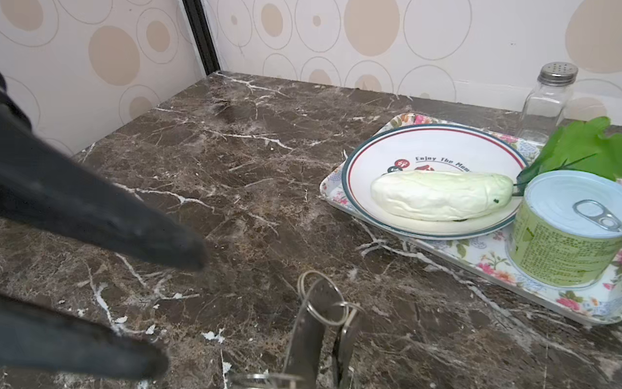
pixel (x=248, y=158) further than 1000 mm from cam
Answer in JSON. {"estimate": false}
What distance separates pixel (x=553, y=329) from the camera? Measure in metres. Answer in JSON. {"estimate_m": 0.262}
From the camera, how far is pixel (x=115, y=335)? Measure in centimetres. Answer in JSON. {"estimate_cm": 5.4}
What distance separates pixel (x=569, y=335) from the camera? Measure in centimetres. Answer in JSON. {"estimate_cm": 25.6}
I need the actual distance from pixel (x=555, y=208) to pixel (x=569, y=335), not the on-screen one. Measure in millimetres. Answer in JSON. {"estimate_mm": 93}
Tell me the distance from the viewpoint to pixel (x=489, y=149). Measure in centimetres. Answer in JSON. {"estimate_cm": 41.1}
